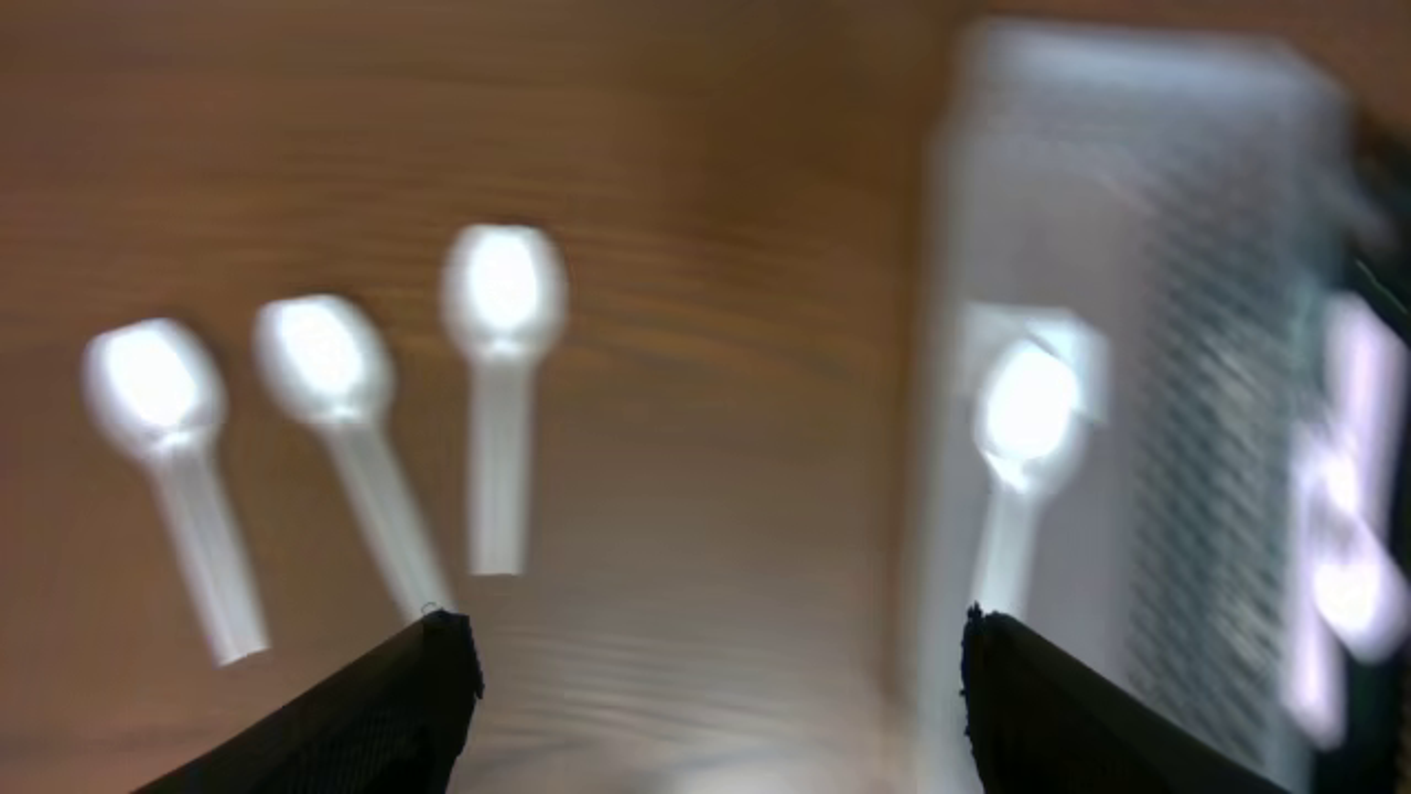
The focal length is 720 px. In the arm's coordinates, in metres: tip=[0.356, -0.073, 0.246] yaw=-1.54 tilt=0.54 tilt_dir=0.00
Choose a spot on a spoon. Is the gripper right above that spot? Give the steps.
Spoon: pixel (325, 365)
Spot straight below the gripper: (699, 512)
Gap right in the image ~ -0.185 m
Gap up in the image ~ 0.070 m
Image right, in the arm's axes = (cos(yaw), sin(yaw)) = (cos(-1.54), sin(-1.54)) = (0.031, -1.000)
Image up, in the arm's axes = (-sin(yaw), cos(yaw)) = (1.000, 0.031)
Move = gap right * image right + gap up * image up = -0.185 * (0.031, -1.000) + 0.070 * (1.000, 0.031) = (0.064, 0.187) m
Target = tip + move = (0.356, -0.073) + (0.064, 0.187) = (0.420, 0.114) m
Distance to move = sqrt(0.064**2 + 0.187**2) = 0.198 m
Lined up (within 0.02 m)? 0.198 >= 0.02, so no
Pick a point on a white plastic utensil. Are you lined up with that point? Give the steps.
White plastic utensil: pixel (155, 389)
Spot straight below the gripper: (699, 512)
Gap right in the image ~ -0.267 m
Gap up in the image ~ 0.056 m
Image right, in the arm's axes = (cos(yaw), sin(yaw)) = (cos(-1.54), sin(-1.54)) = (0.031, -1.000)
Image up, in the arm's axes = (-sin(yaw), cos(yaw)) = (1.000, 0.031)
Move = gap right * image right + gap up * image up = -0.267 * (0.031, -1.000) + 0.056 * (1.000, 0.031) = (0.048, 0.269) m
Target = tip + move = (0.356, -0.073) + (0.048, 0.269) = (0.404, 0.196) m
Distance to move = sqrt(0.048**2 + 0.269**2) = 0.273 m
Lined up (within 0.02 m)? 0.273 >= 0.02, so no
